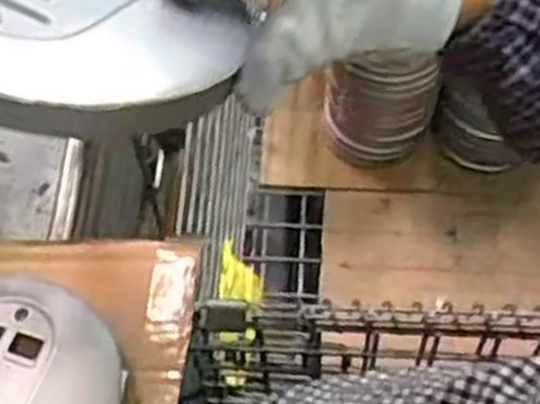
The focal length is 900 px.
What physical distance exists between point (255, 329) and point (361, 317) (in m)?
0.099

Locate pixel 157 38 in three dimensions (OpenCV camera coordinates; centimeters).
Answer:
(-3.9, -5.7, 31.2)

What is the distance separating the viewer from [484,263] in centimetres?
115.8

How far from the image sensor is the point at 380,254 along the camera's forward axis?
3.845ft

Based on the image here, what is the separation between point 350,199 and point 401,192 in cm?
6.8

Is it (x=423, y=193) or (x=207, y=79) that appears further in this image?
(x=423, y=193)

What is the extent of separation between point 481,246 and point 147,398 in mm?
799

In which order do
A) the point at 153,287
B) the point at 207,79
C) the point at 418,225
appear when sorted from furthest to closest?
the point at 418,225 > the point at 153,287 > the point at 207,79

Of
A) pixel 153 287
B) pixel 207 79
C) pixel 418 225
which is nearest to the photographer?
pixel 207 79

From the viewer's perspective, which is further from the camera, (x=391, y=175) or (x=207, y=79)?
(x=391, y=175)

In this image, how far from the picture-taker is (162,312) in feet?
1.523

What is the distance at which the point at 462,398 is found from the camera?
1.927ft

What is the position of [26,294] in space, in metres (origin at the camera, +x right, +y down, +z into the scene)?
(-0.126, 0.048, 0.457)

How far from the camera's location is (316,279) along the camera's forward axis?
3.798 feet

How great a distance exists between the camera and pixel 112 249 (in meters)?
0.495

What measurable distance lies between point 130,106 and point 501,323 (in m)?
0.552

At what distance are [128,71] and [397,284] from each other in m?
0.901

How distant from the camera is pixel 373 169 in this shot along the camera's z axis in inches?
47.12

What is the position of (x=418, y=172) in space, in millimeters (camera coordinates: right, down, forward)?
(193, -38, 1196)

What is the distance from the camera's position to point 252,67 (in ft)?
1.069

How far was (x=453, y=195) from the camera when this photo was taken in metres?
1.190

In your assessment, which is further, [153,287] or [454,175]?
[454,175]

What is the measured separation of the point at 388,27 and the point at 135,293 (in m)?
0.208
